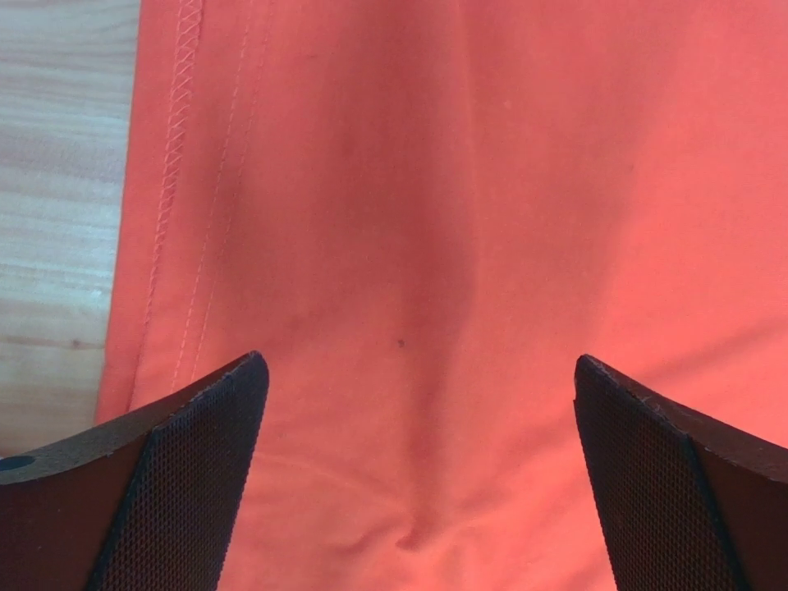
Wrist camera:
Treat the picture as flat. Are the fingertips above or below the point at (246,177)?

below

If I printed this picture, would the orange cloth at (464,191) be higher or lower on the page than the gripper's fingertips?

higher

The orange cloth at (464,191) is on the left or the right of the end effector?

right

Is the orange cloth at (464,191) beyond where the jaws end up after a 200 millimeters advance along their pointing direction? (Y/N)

N

